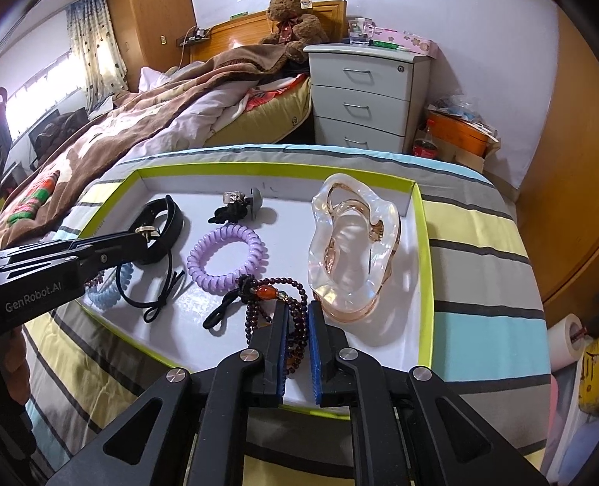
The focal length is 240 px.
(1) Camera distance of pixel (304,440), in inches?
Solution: 3.5
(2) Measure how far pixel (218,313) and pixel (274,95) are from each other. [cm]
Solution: 86.8
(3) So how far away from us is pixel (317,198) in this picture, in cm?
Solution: 13.8
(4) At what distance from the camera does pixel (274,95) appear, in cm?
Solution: 76.5
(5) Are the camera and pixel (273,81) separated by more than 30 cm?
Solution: Yep.
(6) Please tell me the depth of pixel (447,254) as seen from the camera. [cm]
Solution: 15.2
